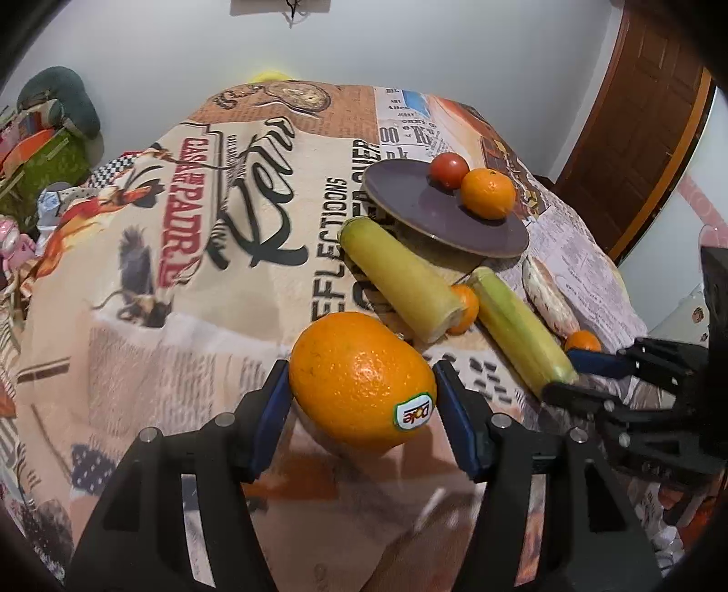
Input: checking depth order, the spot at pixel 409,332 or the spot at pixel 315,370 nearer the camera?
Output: the spot at pixel 315,370
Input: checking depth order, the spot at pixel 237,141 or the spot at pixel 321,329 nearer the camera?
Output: the spot at pixel 321,329
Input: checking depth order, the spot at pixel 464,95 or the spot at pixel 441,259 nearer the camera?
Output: the spot at pixel 441,259
